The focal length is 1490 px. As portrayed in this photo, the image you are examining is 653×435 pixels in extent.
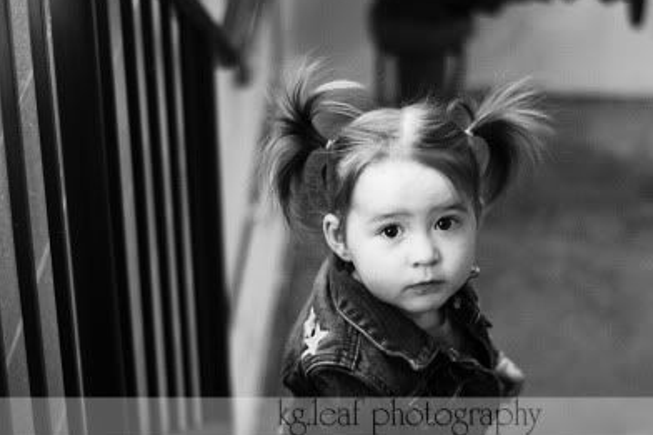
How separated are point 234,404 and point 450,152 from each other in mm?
1240

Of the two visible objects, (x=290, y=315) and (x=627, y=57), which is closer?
(x=290, y=315)

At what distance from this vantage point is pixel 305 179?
161 centimetres

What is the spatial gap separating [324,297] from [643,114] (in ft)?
9.26

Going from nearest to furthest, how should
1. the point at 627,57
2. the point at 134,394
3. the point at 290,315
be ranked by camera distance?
the point at 134,394, the point at 290,315, the point at 627,57

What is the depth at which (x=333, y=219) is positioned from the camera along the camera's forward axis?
1580mm

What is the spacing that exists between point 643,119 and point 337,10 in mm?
922

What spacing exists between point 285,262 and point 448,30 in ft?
2.37

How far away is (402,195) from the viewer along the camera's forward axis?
151cm

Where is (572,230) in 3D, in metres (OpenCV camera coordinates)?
(0.62, 0.03, 3.78)

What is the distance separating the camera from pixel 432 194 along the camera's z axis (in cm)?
151

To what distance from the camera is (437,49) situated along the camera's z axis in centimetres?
384

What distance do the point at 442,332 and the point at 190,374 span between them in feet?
2.16

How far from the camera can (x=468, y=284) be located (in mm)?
1705

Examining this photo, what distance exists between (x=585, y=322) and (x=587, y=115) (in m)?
1.00

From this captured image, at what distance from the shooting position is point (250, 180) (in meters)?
3.30

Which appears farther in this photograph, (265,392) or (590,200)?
(590,200)

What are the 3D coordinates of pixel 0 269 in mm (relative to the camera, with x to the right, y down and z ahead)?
(-363, 57, 1644)

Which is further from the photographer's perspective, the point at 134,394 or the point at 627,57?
the point at 627,57

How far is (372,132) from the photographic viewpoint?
1.54 meters

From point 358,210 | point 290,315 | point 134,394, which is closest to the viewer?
point 358,210

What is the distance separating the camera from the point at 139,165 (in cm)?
184

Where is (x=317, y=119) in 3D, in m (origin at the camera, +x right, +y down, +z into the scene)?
(-0.01, -0.11, 1.62)
